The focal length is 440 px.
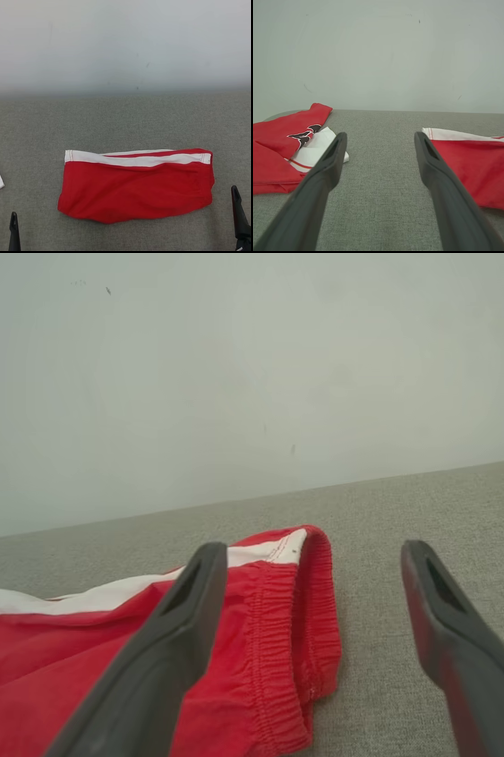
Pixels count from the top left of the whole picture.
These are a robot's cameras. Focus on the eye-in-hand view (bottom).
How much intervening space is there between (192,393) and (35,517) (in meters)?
0.344

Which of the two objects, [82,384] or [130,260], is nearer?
[130,260]

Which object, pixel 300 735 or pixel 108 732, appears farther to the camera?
pixel 300 735

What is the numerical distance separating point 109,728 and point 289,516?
33.9 cm

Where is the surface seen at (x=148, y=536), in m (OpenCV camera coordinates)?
(-0.096, 0.030, 0.441)

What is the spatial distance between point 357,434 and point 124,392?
0.317 m

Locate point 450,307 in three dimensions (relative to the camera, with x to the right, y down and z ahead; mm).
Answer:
(228, -230, 479)

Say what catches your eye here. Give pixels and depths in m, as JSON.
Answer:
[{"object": "elastic waistband", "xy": [280, 653], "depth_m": 0.191}]

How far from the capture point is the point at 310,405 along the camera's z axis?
0.570 meters

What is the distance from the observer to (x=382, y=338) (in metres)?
0.513

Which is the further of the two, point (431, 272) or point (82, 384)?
point (82, 384)

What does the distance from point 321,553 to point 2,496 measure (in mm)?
670

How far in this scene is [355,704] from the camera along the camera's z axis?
0.683ft

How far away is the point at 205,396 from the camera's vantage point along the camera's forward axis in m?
0.600

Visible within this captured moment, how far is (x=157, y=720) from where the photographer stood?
7.3 centimetres

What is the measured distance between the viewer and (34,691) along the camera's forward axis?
249 millimetres

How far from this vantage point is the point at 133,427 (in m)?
0.644

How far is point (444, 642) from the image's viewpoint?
0.078 meters
